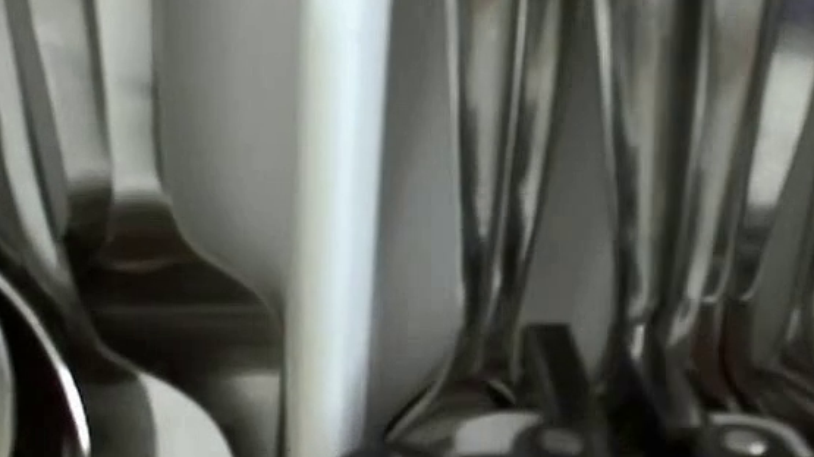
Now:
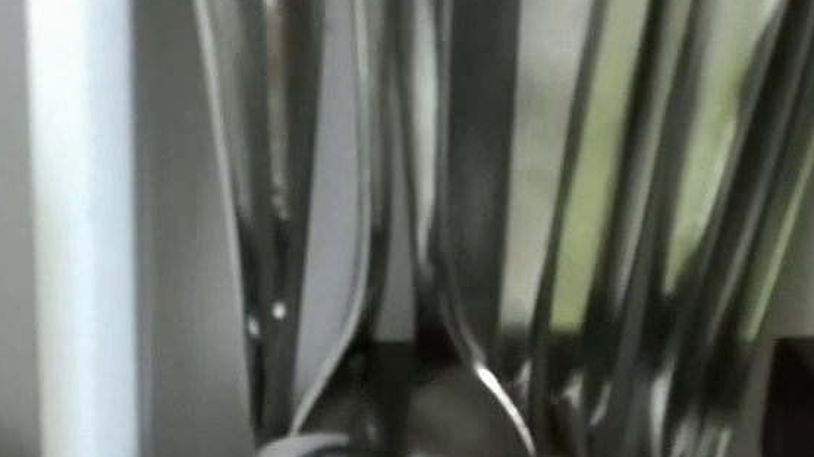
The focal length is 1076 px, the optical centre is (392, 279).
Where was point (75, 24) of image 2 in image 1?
out of view
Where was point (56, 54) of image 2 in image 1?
out of view
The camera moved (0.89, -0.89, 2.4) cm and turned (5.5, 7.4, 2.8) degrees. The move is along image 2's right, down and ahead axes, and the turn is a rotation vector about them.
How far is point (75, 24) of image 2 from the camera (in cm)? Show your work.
In image 1: out of view, so can't triangulate
Depth by eye ~ 11.6 cm
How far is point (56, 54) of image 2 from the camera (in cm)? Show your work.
In image 1: out of view, so can't triangulate
Depth by eye ~ 11.6 cm
